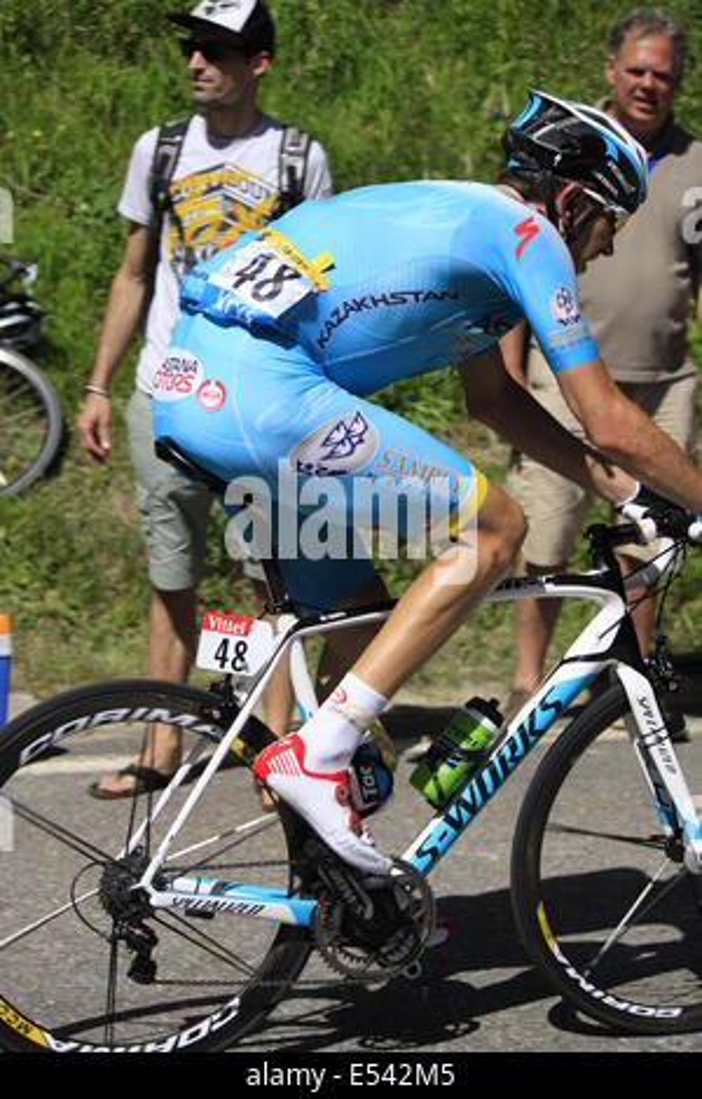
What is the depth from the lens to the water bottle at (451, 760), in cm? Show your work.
Edge pixels: (498, 701), (421, 795)
Actual size parallel to the image plane ≈ 25.1 cm
Size in the image = √((498 − 421)² + (795 − 701)²) = 122 px
Focal length ≈ 2020 px
Distance from the camera = focal length × actual size / size in the image = 2020 × 25.1 / 122 = 415.6 cm
